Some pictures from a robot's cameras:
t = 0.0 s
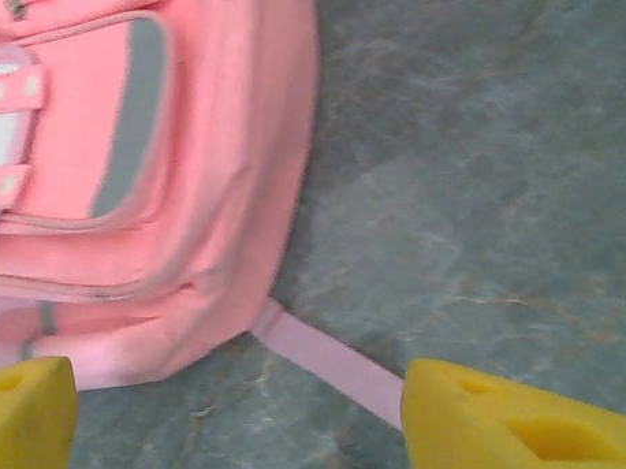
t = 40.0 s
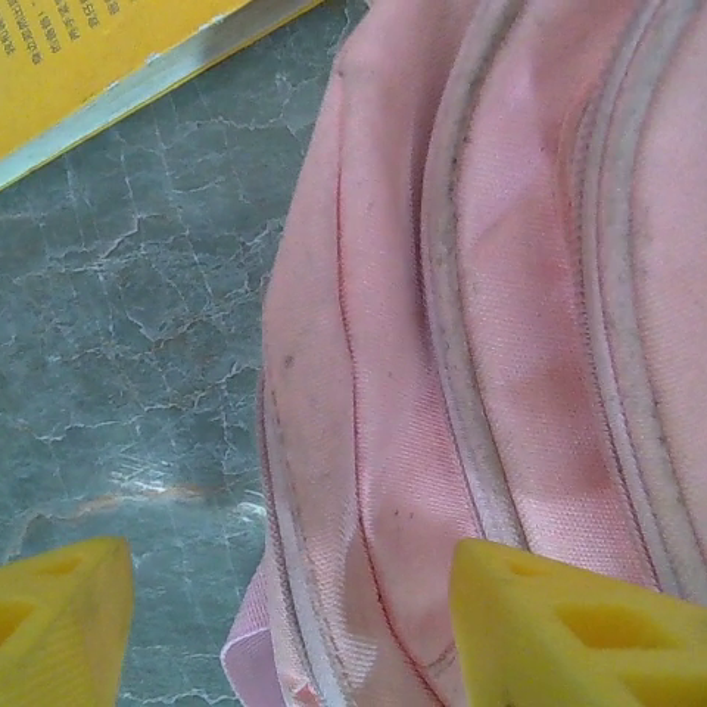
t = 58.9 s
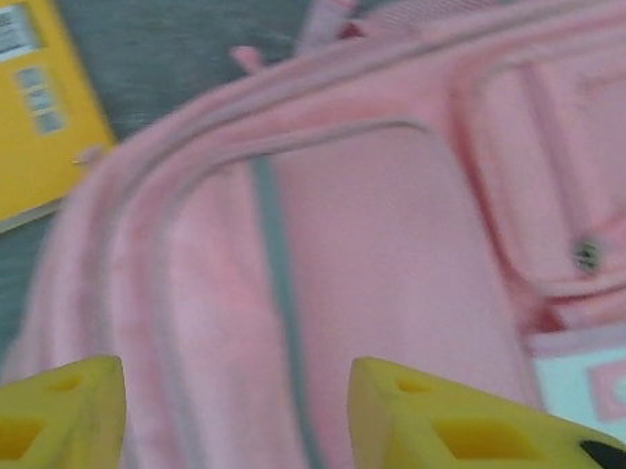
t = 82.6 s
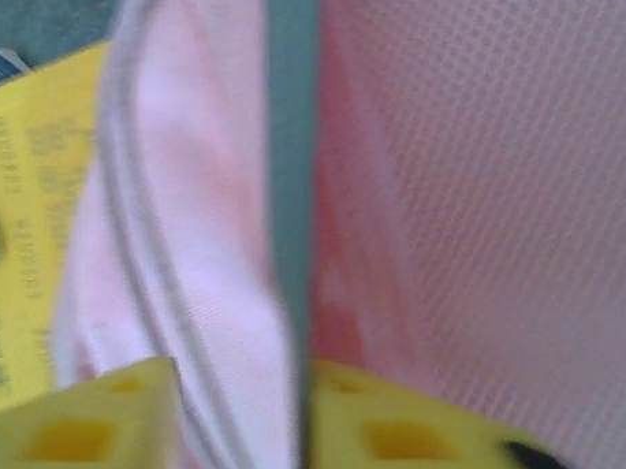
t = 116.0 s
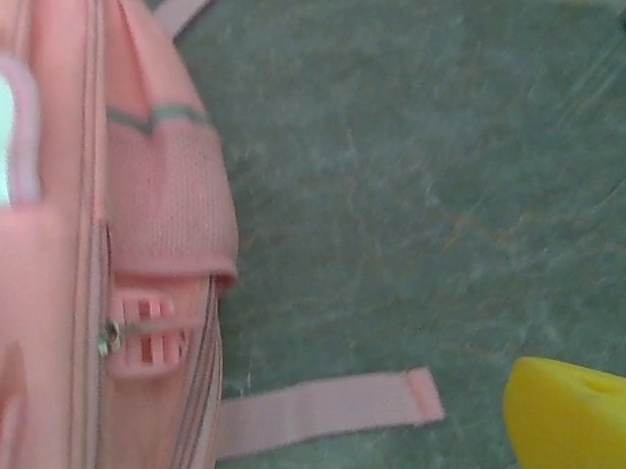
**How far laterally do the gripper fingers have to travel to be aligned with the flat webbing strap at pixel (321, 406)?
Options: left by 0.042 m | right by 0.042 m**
right by 0.042 m

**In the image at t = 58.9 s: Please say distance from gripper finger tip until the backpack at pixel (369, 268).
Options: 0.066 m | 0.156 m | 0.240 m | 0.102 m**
0.156 m

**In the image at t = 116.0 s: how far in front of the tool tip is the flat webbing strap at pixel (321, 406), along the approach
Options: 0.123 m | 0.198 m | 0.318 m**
0.123 m

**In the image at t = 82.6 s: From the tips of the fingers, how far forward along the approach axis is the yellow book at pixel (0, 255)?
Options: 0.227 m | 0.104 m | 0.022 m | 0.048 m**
0.104 m

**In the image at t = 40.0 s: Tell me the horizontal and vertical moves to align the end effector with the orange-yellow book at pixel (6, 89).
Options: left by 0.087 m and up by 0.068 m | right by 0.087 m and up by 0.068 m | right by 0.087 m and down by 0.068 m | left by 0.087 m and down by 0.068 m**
left by 0.087 m and up by 0.068 m

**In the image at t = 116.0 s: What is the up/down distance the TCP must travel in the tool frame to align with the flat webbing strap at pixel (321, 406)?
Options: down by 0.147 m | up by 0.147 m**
down by 0.147 m

